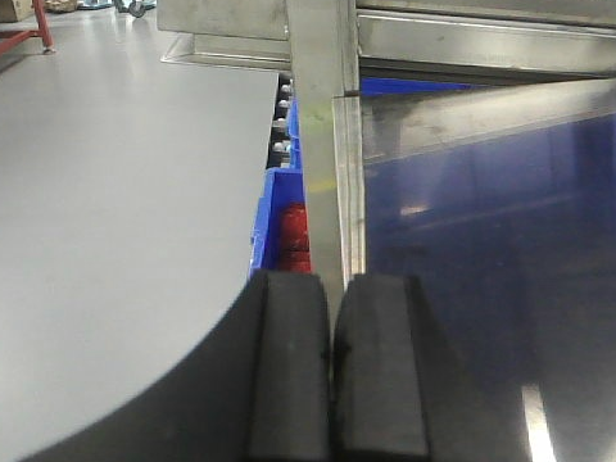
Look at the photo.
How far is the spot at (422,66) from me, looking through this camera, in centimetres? Maybe 60.7cm.
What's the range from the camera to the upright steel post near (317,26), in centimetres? Estimated at 57.0cm.
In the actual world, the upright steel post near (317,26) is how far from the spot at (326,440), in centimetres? Straight line: 53.4cm.
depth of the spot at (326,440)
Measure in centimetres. Maybe 8.0cm.
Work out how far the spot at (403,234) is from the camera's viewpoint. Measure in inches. The depth is 14.9in.
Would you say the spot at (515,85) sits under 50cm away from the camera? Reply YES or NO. NO.
